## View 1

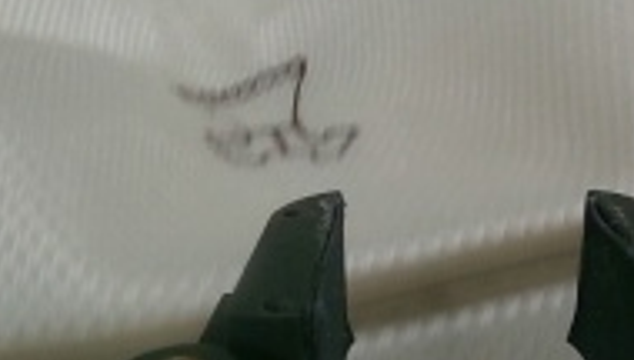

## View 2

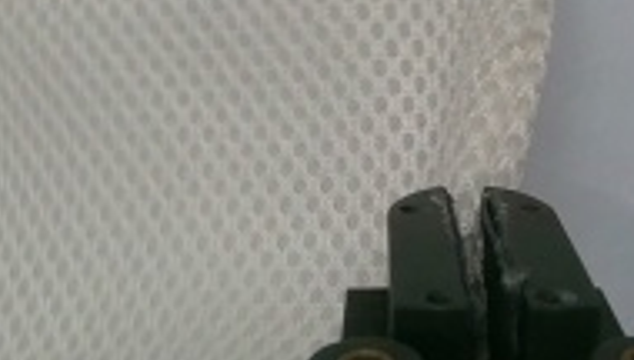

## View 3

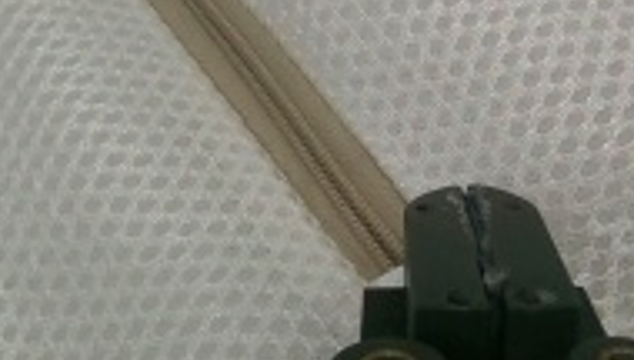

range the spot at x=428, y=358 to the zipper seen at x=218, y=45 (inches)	3.2
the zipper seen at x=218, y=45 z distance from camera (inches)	5.2
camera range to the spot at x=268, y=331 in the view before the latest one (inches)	4.4
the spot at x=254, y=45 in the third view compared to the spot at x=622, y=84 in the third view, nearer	spot at x=622, y=84 in the third view
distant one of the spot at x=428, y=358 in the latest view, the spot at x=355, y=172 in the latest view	spot at x=355, y=172 in the latest view
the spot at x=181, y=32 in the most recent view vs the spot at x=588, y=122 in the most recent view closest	spot at x=588, y=122 in the most recent view
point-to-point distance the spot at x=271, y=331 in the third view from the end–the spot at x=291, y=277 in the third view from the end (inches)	0.4
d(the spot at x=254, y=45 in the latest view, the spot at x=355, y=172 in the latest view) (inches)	1.3
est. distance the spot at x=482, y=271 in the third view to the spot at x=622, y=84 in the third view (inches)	1.5
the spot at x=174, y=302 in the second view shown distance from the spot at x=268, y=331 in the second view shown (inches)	0.8
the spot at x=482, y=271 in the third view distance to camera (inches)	3.0
